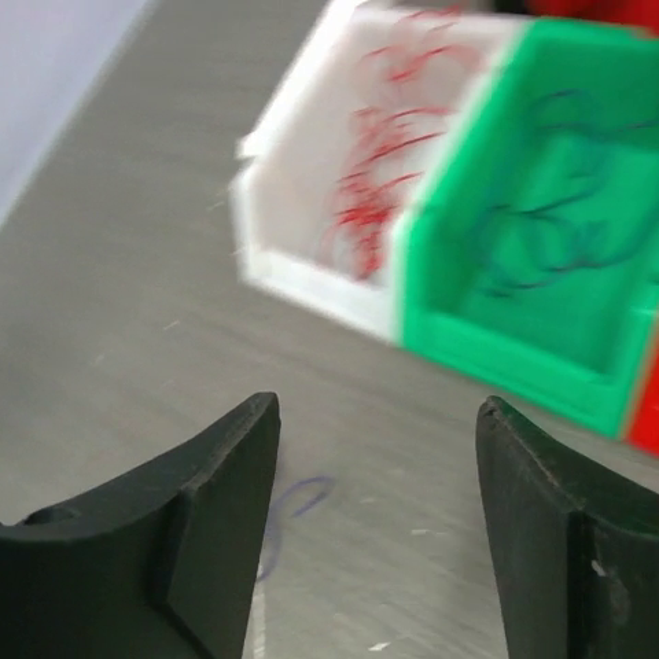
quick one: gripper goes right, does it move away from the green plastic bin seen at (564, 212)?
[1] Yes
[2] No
2
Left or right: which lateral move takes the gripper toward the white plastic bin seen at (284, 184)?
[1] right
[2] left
2
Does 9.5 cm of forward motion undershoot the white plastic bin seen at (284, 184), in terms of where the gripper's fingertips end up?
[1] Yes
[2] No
1
